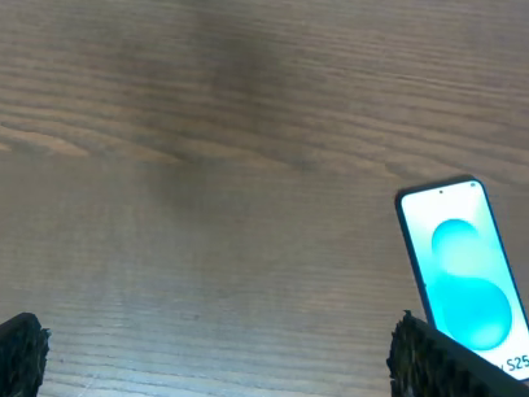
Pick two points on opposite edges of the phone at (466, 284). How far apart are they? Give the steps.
True size ≈ 7.6 cm
Opposite edges: (421, 299), (510, 270)
Size in the image = √((510 - 421)² + (299 - 270)²) = 94 px
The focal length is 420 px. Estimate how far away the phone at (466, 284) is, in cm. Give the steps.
Depth = focal length × true size / size in the image = 420 × 7.6 / 94 = 34.0 cm
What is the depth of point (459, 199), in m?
0.336
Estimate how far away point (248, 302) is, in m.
0.316
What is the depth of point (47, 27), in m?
0.347
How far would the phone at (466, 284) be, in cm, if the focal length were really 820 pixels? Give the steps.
Depth = focal length × true size / size in the image = 820 × 7.6 / 94 = 66.3 cm
